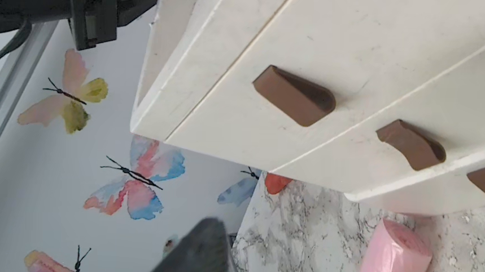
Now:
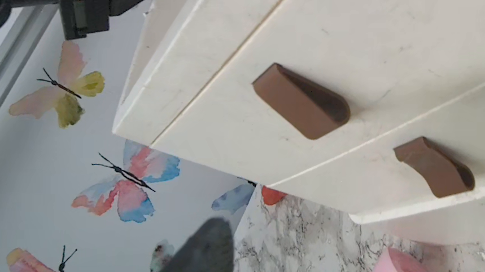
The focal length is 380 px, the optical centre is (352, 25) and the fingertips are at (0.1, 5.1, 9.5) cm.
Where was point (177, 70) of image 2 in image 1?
[188, 75]
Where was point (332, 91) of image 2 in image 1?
[320, 86]
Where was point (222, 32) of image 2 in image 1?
[226, 43]
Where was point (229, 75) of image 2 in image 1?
[233, 77]
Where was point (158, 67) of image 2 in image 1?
[173, 73]
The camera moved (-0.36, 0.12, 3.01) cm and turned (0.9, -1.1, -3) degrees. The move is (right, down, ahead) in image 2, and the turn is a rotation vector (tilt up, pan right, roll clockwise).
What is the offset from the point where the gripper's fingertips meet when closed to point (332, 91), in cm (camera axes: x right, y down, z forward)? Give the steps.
In image 1: (320, 86)
Lens distortion: small
With the camera's turn undone = (320, 86) rotated by (-0.9, 1.1, 3) degrees = (324, 90)
Disparity in x = 324 - 332 = -8 px, too small to triangulate
Depth ≈ 14.9 cm
Right of the camera ≈ -0.8 cm
Down from the camera ≈ 2.4 cm
Offset = (right, down, depth) - fingertips = (-0.8, 2.4, 14.9) - (0.1, 5.1, 9.5) = (-0.9, -2.7, 5.4) cm
Would closing now pinch that exact spot? no
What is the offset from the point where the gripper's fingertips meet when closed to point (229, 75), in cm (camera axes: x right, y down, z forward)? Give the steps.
In image 1: (233, 77)
Lens distortion: small
With the camera's turn undone = (233, 77) rotated by (-0.9, 1.1, 3) degrees = (238, 77)
Disparity in x = 238 - 229 = 9 px, too small to triangulate
Depth ≈ 14.8 cm
Right of the camera = (x - centre x) * depth / focal length = (229 - 352) * 14.8 / 380 = -4.8 cm
Down from the camera = (y - centre y) * depth / focal length = (75 - 25) * 14.8 / 380 = 1.9 cm
Offset = (right, down, depth) - fingertips = (-4.8, 1.9, 14.8) - (0.1, 5.1, 9.5) = (-4.9, -3.2, 5.3) cm
Would closing now pinch that exact spot? no
